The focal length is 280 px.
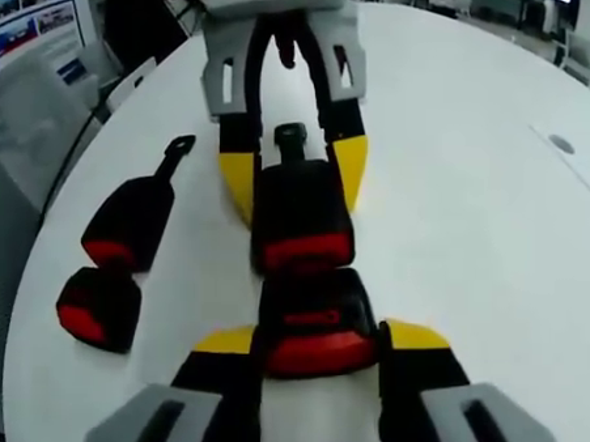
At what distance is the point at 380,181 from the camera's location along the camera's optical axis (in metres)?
0.194

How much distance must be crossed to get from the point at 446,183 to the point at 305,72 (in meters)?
0.271

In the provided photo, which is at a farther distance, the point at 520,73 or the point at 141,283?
the point at 520,73

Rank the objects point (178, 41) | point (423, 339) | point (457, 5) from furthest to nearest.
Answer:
point (457, 5) → point (178, 41) → point (423, 339)

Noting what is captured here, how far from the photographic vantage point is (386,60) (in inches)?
15.05

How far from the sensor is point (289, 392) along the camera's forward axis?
110 mm

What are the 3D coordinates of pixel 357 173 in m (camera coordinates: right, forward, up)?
(0.037, 0.160, 0.028)

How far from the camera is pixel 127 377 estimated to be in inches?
4.51

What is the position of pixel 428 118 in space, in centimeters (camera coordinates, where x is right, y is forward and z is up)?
(13.9, 25.1, 10.7)

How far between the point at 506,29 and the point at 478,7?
695 millimetres

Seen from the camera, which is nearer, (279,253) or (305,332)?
(305,332)

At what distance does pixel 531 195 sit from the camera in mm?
169

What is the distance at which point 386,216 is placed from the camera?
0.567ft

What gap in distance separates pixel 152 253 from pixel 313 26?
0.549ft

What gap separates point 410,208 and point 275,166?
0.093m

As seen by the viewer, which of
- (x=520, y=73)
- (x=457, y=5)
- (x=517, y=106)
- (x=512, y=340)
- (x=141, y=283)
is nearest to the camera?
(x=512, y=340)

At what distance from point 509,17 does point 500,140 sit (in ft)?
19.090

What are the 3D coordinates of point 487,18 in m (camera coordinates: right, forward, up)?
(3.588, 3.197, 3.784)

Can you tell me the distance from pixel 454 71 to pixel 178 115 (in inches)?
16.88

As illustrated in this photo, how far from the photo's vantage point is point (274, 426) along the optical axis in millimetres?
100

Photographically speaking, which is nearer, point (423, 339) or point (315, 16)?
point (423, 339)

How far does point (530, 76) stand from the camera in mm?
376

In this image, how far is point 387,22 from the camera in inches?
26.04
